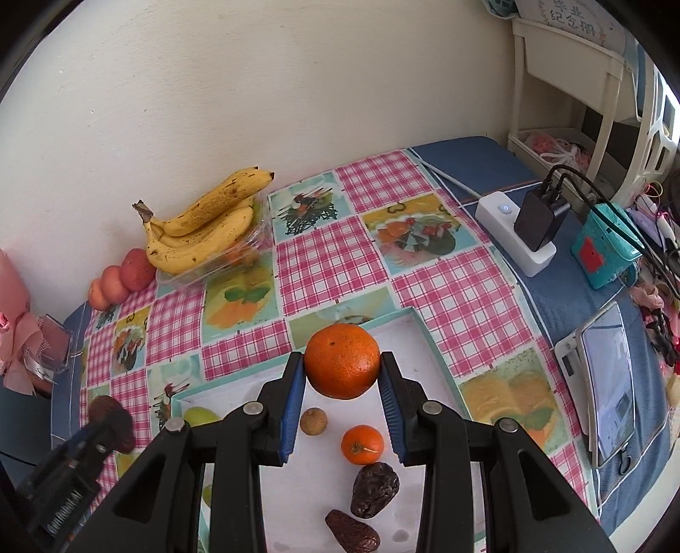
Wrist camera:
[INFO] the spot at (290, 151) rearward offset from the spot at (456, 300) (centimeters): 12.4
[INFO] the spot at (307, 182) distance to camera (centimeters): 41.3
[INFO] range the spot at (290, 151) to the spot at (307, 182) (centimeters): 6.3
[INFO] nearest pick (the spot at (432, 169), the spot at (320, 454)): spot at (320, 454)
